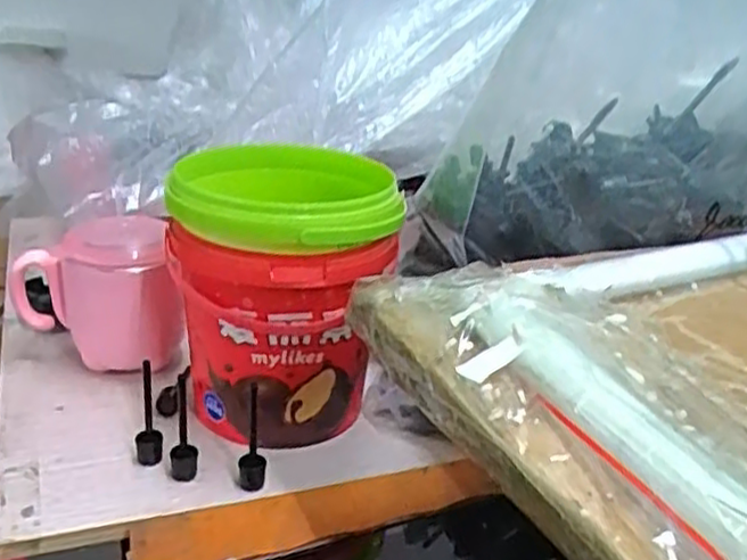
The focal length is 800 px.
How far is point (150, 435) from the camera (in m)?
0.440
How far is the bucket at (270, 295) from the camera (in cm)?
49.0
